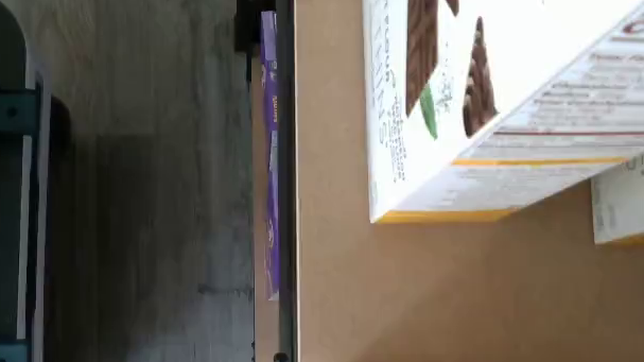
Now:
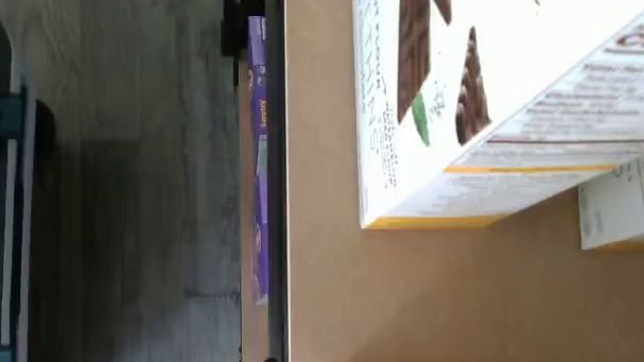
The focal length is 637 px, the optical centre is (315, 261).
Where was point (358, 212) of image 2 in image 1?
[367, 207]
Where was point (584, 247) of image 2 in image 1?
[597, 242]
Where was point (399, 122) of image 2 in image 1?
[407, 115]
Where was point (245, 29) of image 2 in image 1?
[258, 24]
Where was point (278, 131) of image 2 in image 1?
[288, 124]
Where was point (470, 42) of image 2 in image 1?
[477, 33]
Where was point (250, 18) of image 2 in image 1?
[263, 13]
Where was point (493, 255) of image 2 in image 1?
[505, 250]
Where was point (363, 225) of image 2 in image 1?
[372, 220]
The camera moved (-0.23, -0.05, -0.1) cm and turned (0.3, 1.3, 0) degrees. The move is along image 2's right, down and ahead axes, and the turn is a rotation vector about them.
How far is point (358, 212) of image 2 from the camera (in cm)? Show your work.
In image 1: (367, 207)
Lens distortion: small
With the camera's turn undone = (367, 207) rotated by (-0.3, -1.3, 0) degrees = (352, 210)
Shift in x = 352 − 358 = -6 px, too small to triangulate
Depth ≈ 26.3 cm
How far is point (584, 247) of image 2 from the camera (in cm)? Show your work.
In image 1: (597, 242)
Lens distortion: small
With the camera's turn undone = (597, 242) rotated by (-0.3, -1.3, 0) degrees = (580, 246)
Shift in x = 580 − 584 = -4 px, too small to triangulate
Depth ≈ 27.1 cm
